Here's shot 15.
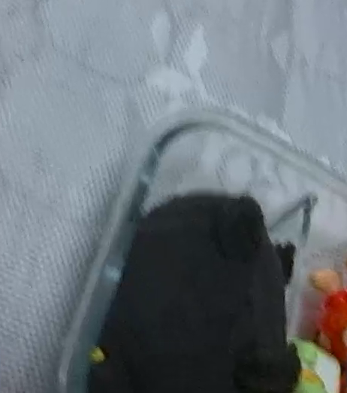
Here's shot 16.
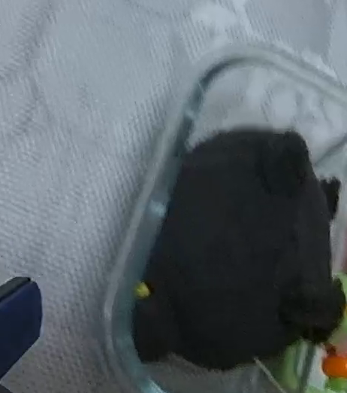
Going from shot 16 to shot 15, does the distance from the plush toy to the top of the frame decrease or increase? Increase
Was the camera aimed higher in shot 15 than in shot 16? Yes
